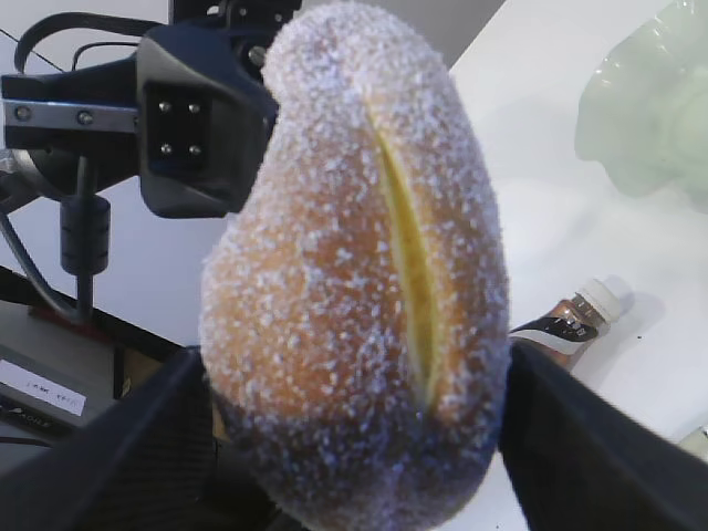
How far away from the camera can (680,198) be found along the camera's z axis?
45.8 centimetres

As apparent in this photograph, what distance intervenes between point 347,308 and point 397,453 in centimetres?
2.5

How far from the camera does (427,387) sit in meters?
0.086

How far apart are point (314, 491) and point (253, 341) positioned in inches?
1.04

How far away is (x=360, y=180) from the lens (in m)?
0.081

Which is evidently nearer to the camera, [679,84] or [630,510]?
[630,510]

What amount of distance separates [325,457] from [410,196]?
0.140ft

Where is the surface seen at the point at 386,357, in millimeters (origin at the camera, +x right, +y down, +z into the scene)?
(5, 17, 82)

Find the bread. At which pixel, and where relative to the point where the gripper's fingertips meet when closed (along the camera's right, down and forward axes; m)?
(354, 266), offset (0.001, -0.022, -0.040)

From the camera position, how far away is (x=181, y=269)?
1.182 metres

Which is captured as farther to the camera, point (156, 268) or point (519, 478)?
point (156, 268)

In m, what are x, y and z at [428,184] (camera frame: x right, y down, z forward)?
(0.011, -0.009, 0.080)

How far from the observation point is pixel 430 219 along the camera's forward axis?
0.081 meters

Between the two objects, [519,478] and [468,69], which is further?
[468,69]

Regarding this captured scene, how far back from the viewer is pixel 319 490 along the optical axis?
0.088 m

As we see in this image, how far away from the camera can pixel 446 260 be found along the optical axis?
81 mm

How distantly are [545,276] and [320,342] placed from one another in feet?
1.549

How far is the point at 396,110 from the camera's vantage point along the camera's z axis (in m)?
0.081
